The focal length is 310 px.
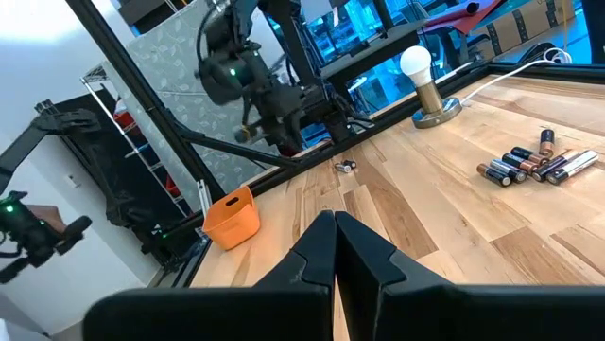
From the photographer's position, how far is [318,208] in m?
0.566

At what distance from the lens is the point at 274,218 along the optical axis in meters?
0.628

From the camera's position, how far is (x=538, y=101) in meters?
0.494

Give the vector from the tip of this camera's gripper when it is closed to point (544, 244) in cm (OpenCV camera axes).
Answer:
(20.4, 4.7, 16.4)

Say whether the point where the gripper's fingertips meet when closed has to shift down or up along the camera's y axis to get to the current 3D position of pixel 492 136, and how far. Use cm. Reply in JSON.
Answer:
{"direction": "up", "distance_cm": 7.3}

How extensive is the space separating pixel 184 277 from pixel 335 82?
33.51 inches

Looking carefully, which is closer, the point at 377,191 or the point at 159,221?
the point at 377,191

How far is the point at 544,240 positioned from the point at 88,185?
9.804 feet

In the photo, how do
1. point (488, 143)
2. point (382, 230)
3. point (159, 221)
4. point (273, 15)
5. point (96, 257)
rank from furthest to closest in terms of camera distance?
point (96, 257) → point (159, 221) → point (273, 15) → point (488, 143) → point (382, 230)

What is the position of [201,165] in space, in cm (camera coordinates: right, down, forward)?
(-26.6, -1.7, 77.8)

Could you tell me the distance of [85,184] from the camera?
2478mm

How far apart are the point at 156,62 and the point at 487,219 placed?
2370mm

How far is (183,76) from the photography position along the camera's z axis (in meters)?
2.206

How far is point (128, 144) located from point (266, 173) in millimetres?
2096

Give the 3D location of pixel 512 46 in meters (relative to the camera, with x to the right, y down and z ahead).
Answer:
(2.387, -1.449, 3.523)

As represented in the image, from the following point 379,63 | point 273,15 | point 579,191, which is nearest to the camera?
point 579,191

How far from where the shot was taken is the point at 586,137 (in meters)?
0.365

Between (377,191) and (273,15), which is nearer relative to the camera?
(377,191)

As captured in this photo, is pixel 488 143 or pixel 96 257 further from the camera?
pixel 96 257

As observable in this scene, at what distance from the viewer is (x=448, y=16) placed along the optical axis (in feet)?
8.242

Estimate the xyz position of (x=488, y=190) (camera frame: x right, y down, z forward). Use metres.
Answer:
(0.222, 0.023, 0.373)

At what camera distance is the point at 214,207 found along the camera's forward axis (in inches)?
25.91

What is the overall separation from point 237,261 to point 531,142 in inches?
19.37

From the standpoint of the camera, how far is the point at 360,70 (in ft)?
3.739

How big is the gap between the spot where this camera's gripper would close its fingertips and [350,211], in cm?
39.9

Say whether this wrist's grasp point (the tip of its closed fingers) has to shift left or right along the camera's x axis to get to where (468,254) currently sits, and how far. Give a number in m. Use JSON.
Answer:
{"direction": "right", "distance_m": 0.153}

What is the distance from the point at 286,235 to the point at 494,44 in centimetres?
400.1
